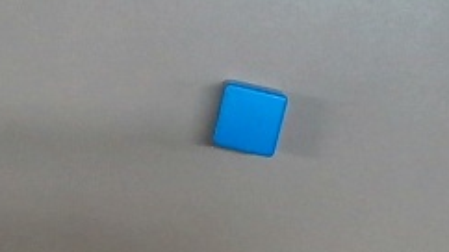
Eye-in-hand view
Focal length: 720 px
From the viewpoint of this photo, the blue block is 56 cm away.
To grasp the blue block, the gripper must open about 5 cm.
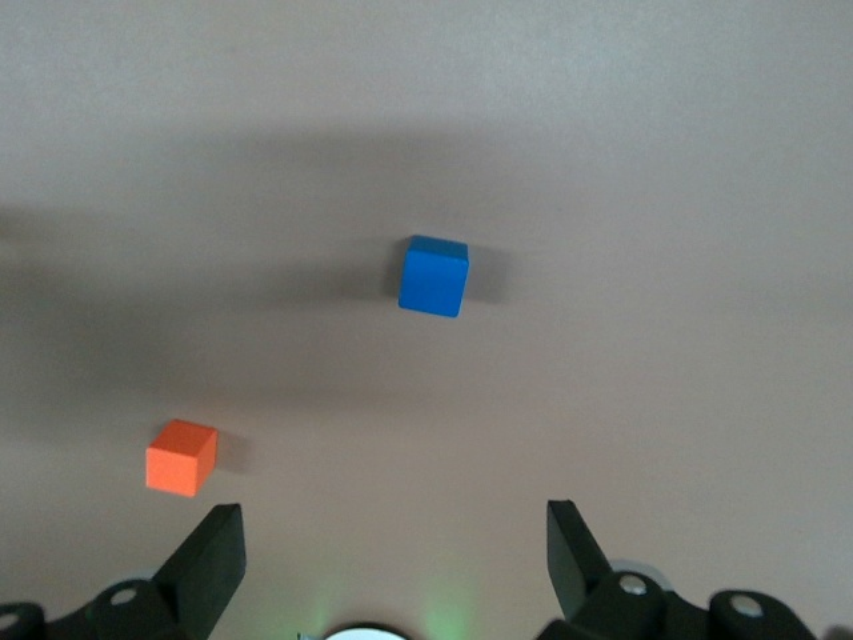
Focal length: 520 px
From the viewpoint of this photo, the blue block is 40 cm away.
